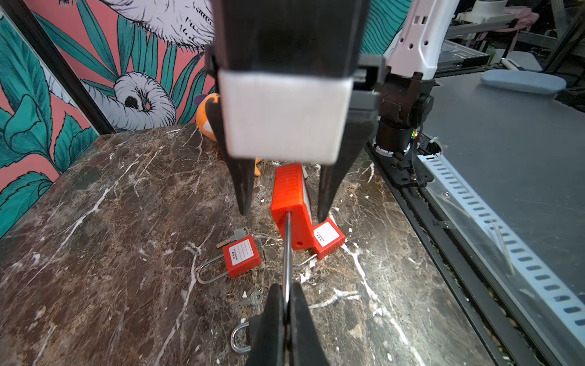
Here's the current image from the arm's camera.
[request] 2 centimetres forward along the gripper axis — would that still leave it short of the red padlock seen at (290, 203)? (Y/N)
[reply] Y
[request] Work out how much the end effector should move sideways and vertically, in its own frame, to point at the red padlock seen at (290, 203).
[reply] 0.4 centimetres to the right, 2.1 centimetres up
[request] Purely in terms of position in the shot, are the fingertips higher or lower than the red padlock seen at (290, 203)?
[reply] lower
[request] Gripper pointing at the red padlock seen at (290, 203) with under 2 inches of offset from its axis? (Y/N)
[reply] Y
